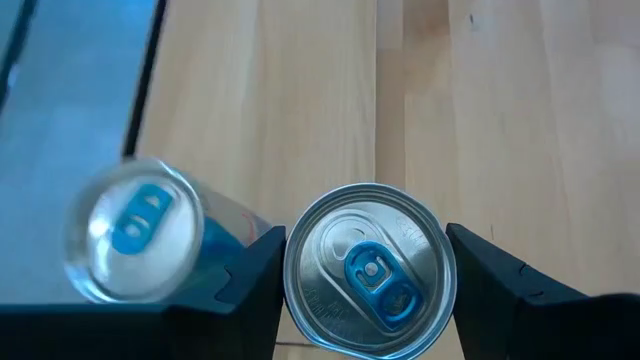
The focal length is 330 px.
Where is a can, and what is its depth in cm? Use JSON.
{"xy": [370, 275], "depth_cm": 9.1}
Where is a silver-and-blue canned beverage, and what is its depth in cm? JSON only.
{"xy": [158, 231], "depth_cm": 11.0}
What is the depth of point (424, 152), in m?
0.299
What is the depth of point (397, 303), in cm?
8.9
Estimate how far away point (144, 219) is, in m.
0.111
